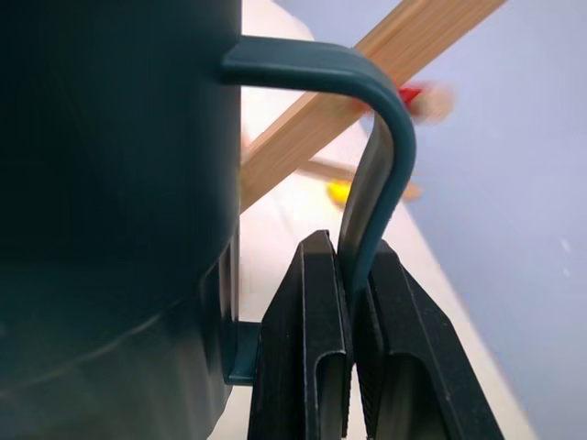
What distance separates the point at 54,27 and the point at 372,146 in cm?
4.9

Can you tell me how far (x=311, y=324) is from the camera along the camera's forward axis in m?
0.061

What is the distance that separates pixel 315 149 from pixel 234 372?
0.116m

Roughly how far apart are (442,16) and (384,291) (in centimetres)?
12.7

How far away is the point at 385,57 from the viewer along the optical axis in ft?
0.500

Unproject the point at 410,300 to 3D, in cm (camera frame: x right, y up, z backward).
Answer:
(2.2, -1.5, -6.6)

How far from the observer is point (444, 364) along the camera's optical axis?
0.058 metres

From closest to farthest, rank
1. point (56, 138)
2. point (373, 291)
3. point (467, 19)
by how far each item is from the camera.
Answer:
point (56, 138) → point (373, 291) → point (467, 19)

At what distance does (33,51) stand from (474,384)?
0.251 feet

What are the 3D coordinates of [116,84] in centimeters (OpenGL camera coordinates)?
(-2.3, 1.8, -4.8)

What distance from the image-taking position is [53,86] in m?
0.044

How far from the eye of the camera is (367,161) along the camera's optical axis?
6.6 cm

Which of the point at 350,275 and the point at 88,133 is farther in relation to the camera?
the point at 350,275

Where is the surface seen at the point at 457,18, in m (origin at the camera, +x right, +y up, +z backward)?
(0.066, 0.079, -0.141)

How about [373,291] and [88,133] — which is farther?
[373,291]

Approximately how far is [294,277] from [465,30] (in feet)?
0.434

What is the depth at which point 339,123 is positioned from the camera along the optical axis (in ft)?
0.553

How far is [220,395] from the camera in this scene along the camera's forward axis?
3.62 inches

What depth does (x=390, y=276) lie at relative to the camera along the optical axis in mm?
70

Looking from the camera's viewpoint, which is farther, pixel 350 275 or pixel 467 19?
pixel 467 19

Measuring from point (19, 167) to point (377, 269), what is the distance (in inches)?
2.38

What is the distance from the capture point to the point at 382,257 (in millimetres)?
74

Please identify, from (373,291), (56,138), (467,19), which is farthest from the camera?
(467,19)
